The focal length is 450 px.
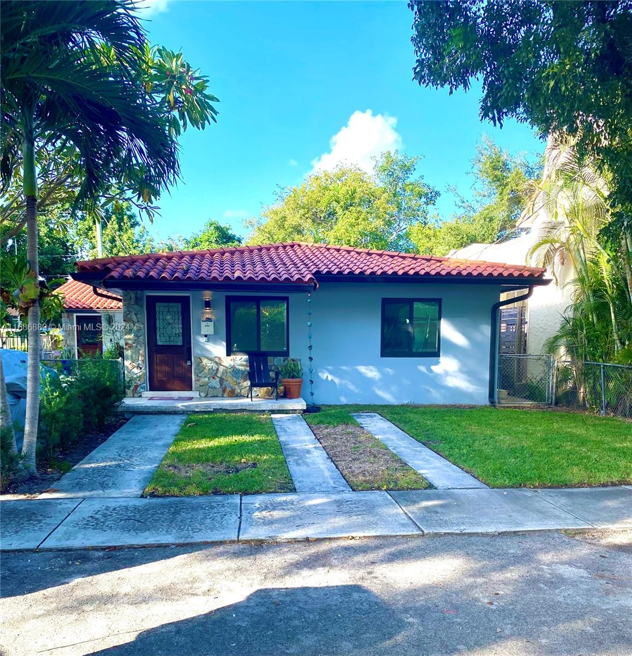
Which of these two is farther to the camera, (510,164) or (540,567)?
(510,164)

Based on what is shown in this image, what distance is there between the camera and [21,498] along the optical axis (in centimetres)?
454

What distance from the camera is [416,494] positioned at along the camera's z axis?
4.77 m

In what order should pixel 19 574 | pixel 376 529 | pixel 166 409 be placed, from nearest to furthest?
pixel 19 574, pixel 376 529, pixel 166 409

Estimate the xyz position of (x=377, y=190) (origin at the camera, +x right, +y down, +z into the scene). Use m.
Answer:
(3.37, -7.54, 24.48)

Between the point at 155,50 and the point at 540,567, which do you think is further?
the point at 155,50

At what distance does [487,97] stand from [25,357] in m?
8.18

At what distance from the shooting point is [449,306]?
34.4 feet

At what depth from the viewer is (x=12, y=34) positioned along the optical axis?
14.4ft

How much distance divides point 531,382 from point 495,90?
7.80 meters

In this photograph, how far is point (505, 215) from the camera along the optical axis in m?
25.5

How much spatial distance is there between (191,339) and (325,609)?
765 cm

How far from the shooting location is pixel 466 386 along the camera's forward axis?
1062 centimetres

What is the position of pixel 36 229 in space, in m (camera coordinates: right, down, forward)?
(-3.20, -1.12, 5.11)

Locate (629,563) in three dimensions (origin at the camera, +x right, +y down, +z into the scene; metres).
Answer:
(2.42, 1.81, 3.44)

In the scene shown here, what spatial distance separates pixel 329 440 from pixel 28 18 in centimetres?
627

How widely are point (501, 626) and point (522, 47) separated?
592 centimetres

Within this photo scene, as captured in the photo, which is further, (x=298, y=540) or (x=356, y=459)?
(x=356, y=459)

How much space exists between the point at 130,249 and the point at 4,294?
22.5m

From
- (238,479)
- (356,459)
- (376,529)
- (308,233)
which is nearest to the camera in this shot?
(376,529)

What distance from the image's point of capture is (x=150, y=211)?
7215 mm

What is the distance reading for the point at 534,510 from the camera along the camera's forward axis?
437cm

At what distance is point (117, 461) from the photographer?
5.79 meters
